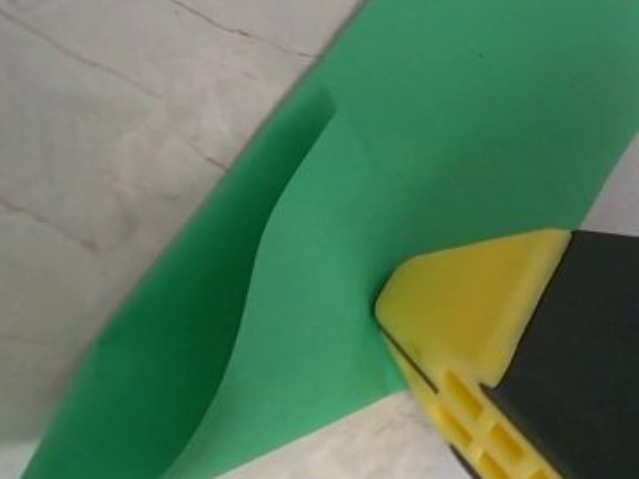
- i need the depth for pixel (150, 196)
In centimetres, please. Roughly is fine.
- 12 centimetres.
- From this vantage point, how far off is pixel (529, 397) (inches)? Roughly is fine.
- 4 inches.
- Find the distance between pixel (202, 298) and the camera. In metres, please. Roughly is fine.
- 0.13 metres.
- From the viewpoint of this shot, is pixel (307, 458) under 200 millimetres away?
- Yes.
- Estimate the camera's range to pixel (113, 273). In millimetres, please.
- 115 millimetres.
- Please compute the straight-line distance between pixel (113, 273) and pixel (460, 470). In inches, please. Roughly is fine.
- 4 inches.
